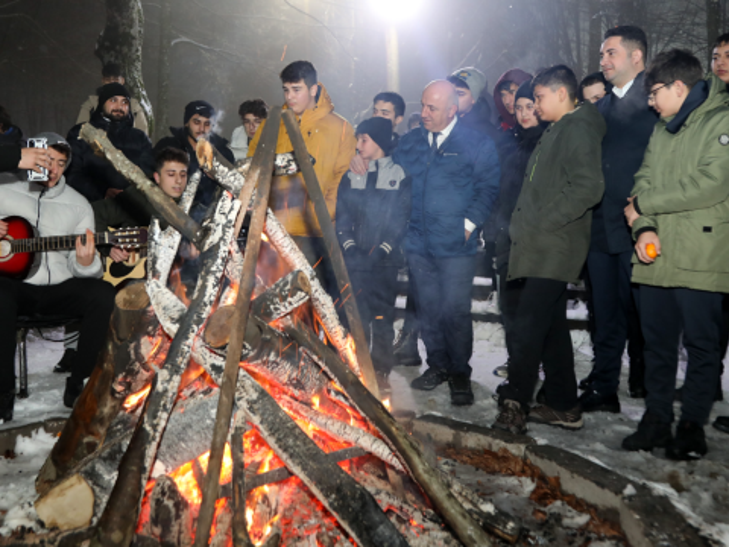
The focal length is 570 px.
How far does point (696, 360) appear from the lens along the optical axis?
144 inches

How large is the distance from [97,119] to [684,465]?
643 centimetres

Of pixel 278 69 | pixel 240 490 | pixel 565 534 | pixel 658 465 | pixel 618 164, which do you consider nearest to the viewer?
pixel 240 490

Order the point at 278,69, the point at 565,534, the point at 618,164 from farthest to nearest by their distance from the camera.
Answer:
the point at 278,69 → the point at 618,164 → the point at 565,534

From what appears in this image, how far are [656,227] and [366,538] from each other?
9.17 ft

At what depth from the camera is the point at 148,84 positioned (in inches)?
846

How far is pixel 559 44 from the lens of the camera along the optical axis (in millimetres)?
20929

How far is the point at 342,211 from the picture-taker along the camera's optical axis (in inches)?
222

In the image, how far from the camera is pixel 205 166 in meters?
2.27

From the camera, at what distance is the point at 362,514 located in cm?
206

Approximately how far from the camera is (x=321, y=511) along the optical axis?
2446 mm

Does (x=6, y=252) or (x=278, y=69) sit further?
(x=278, y=69)

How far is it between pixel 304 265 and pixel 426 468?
3.44ft

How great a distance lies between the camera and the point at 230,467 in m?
2.32

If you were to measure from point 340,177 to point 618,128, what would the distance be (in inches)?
92.5

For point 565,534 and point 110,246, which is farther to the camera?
point 110,246

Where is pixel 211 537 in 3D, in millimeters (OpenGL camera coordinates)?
(-602, -1036, -2188)

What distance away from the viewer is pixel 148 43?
67.9ft

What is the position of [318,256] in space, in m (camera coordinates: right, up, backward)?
(-0.44, 0.16, -5.22)

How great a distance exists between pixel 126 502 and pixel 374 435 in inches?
41.8

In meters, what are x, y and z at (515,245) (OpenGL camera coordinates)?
(1.08, 0.20, -4.17)

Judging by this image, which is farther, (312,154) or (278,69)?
(278,69)

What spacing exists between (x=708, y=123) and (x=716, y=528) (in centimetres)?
228
